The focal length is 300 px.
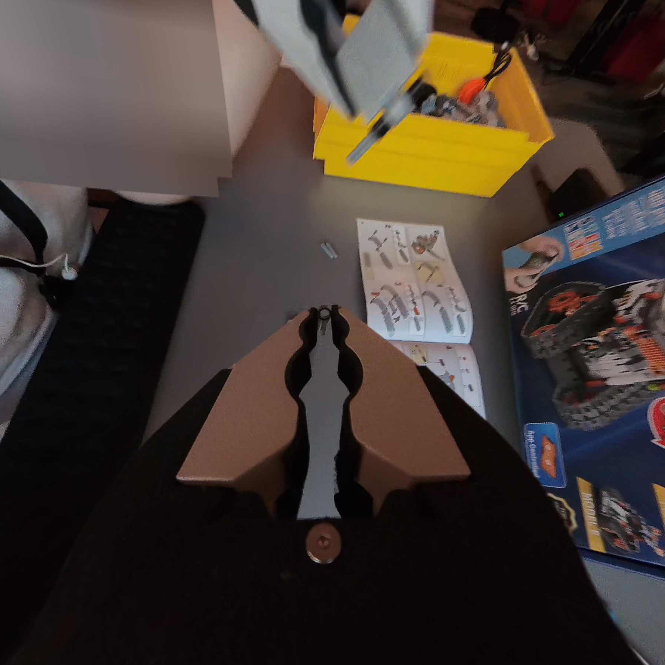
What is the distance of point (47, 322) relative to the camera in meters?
0.28

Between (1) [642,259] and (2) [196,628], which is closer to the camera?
(2) [196,628]

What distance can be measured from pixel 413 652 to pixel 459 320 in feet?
1.11

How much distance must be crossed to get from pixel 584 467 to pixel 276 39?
1.126 ft

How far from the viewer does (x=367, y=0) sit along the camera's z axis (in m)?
0.17

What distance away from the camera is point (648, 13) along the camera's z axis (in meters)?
2.16

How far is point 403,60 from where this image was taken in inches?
4.07

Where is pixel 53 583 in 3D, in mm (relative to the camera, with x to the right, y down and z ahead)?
(-190, 171, 199)

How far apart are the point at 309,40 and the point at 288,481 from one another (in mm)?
157

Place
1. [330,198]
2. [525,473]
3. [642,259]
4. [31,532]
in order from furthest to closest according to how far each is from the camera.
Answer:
[330,198], [642,259], [31,532], [525,473]

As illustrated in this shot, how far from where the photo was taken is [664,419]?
21.6 cm

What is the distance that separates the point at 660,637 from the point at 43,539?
1.647 feet

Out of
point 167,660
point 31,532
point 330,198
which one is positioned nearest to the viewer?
point 167,660

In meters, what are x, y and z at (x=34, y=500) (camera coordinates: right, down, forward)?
(-0.219, 0.123, 0.215)

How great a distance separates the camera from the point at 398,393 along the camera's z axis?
8.6 cm

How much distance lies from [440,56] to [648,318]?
18.68 inches

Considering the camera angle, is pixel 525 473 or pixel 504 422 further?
pixel 504 422

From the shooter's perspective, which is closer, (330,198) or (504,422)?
(504,422)

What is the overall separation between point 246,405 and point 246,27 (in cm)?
30.3

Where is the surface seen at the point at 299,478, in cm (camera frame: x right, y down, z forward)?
(-2.9, 13.1, 26.7)

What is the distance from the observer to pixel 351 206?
0.42 meters

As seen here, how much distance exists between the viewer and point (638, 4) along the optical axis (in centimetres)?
191.4

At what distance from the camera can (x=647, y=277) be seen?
0.26m
